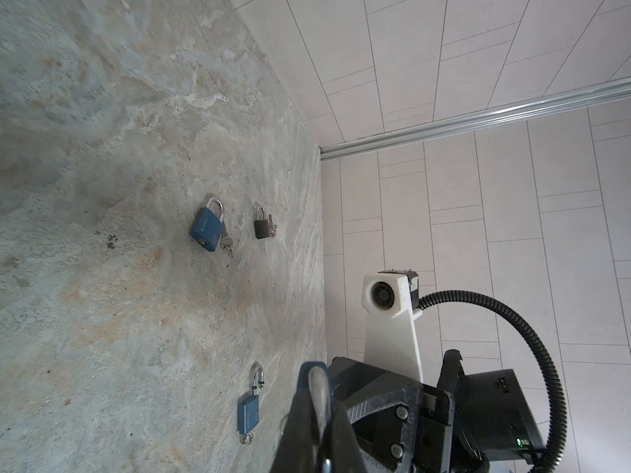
closest to cam between point [377, 291] and point [304, 432]? Answer in a sentence.
The closer one is point [304, 432].

Give the depth of point [23, 183] relative to the camera. [millimetres] Tell me briefly.
Somewhere near 168 mm.

Let me know the depth of point [92, 199]. [millimetres] Answer in a sentence.
Point [92, 199] sits about 205 mm away.

How far is point [435, 112] from where the picture was taken? [millimetres] Answer in a sentence.
It's roughly 747 mm from the lens.

